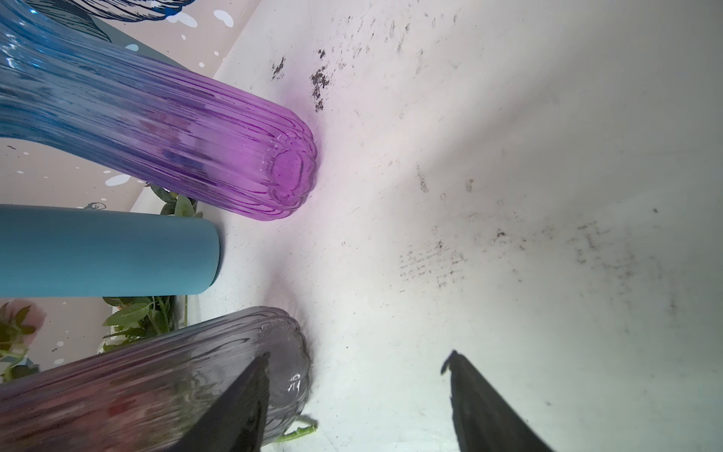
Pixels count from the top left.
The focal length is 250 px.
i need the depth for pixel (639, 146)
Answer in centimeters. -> 11.9 centimeters.
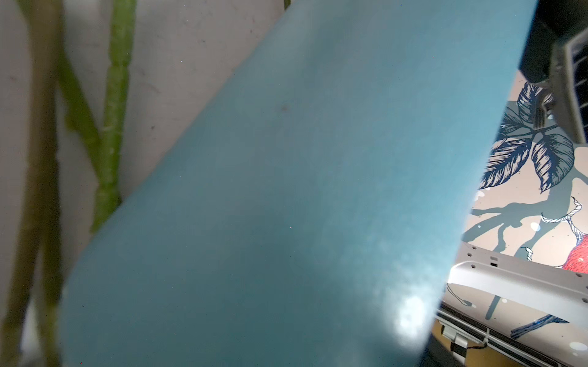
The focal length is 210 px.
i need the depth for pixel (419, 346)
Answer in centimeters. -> 6.1 centimeters.
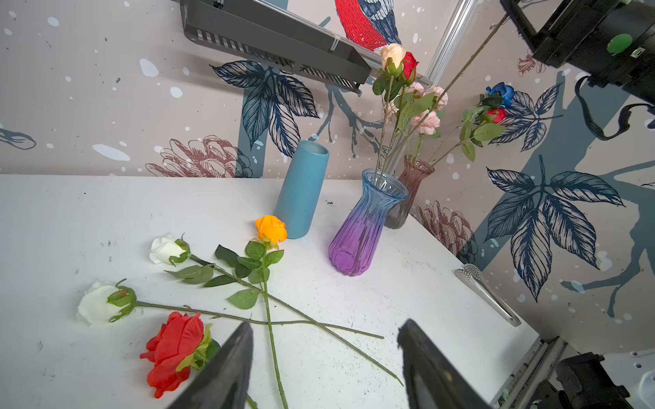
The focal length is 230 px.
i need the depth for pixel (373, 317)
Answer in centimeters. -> 47.3 centimeters.
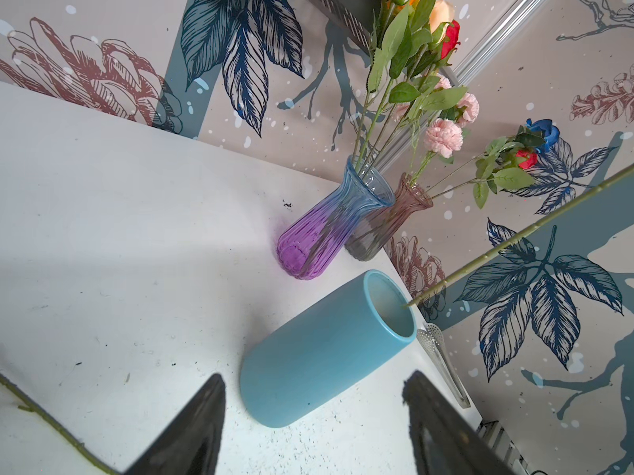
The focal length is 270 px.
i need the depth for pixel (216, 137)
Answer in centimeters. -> 60.1 centimeters.
